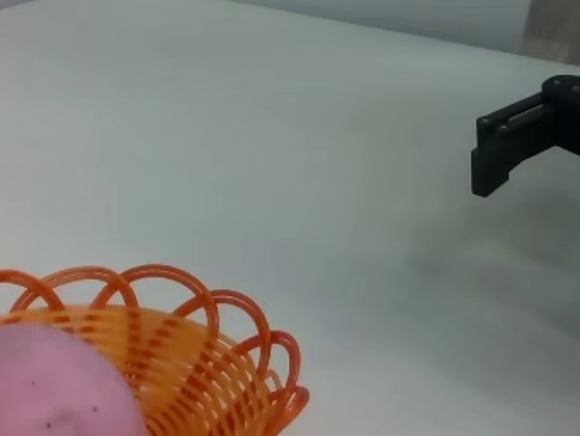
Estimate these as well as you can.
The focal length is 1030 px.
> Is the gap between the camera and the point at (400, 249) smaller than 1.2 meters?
Yep.
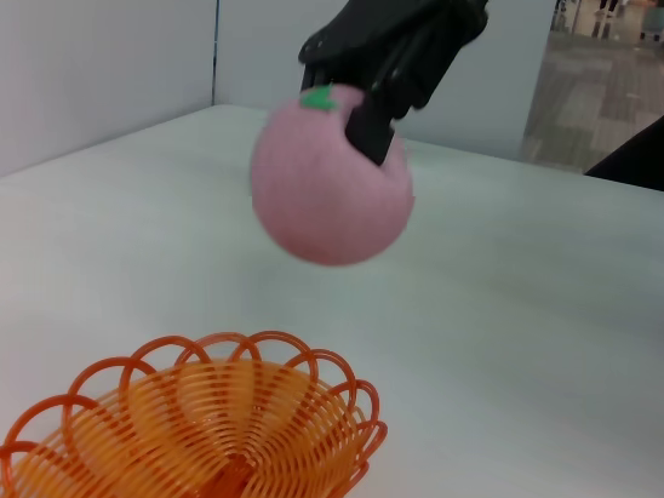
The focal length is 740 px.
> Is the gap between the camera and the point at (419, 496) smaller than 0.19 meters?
Nope.
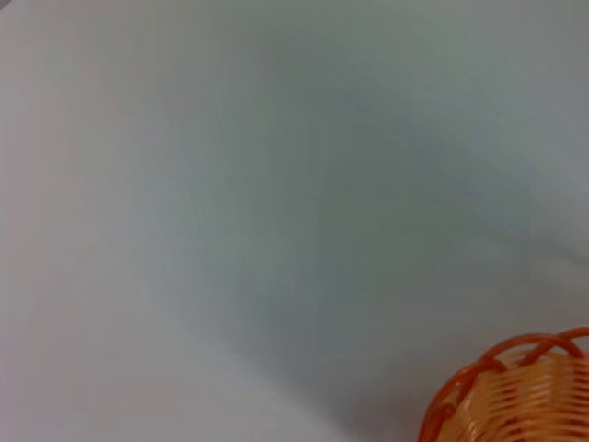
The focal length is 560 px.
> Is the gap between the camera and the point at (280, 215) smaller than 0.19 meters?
Nope.
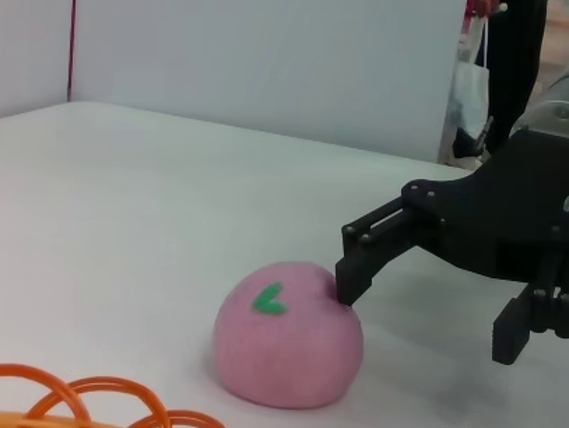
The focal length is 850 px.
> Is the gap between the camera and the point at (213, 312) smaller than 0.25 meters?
Nope.
